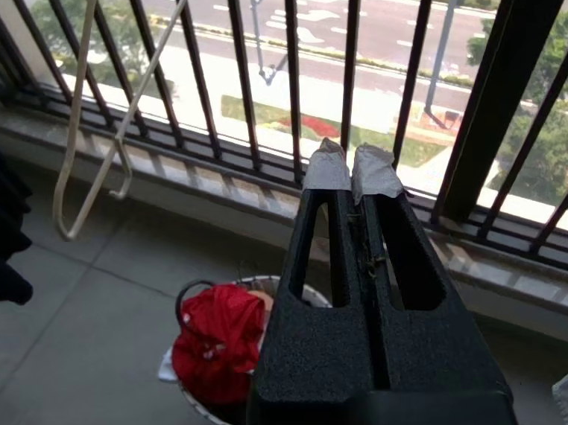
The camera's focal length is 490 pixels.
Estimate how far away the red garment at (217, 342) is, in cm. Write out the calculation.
Actual size ≈ 24.2 cm
Opposite edges: (204, 402), (230, 284)
Size in pixels = √((230 − 204)² + (402 − 284)²) = 121 px
Depth = focal length × actual size / size in pixels = 490 × 24.2 / 121 = 98.0 cm
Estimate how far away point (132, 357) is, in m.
1.369
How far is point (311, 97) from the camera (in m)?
1.116
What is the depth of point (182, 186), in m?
1.401
